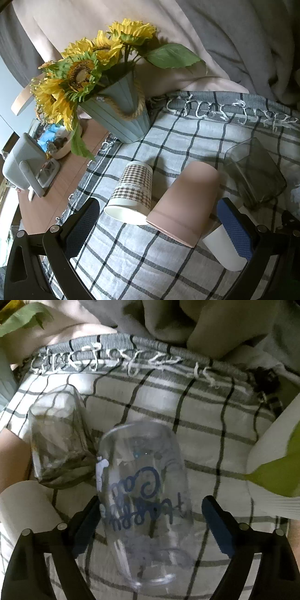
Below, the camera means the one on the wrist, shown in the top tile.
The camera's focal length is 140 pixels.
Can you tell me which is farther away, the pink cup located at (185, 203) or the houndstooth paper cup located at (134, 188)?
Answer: The houndstooth paper cup.
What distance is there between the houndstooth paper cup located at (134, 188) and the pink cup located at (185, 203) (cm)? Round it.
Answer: Approximately 8 cm.
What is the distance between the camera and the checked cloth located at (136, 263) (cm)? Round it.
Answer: Approximately 18 cm.
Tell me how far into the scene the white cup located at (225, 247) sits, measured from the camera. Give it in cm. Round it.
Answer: Approximately 12 cm.
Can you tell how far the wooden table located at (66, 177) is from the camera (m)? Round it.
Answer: Approximately 0.38 m.
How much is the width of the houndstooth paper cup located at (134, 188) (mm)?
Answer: Approximately 57 mm.
